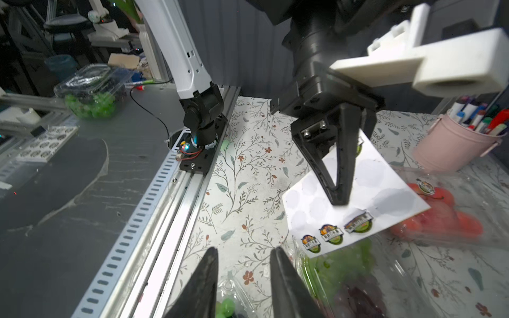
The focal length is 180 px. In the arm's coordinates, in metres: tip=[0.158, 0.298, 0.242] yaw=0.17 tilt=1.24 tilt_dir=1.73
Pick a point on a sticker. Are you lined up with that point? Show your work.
Sticker: at (331, 233)
Going straight down, the gripper lands at: (240, 313)
Offset right in the picture: about 0.076 m
Offset up in the picture: about 0.035 m
Picture right, in the arm's axes = (cos(yaw), sin(yaw)) = (cos(0.17), sin(0.17)) = (0.986, 0.169)
Picture up, in the arm's axes = (-sin(yaw), cos(yaw)) = (-0.169, 0.986)
Move = offset right * picture right + offset up * picture up = 0.076 * (0.986, 0.169) + 0.035 * (-0.169, 0.986) = (0.069, 0.047) m
Target = tip + move = (0.158, 0.298) + (0.069, 0.047) = (0.227, 0.345) m
Length of the move = sqrt(0.069^2 + 0.047^2) = 0.083 m
Lined up (within 0.02 m)? 0.083 >= 0.02, so no
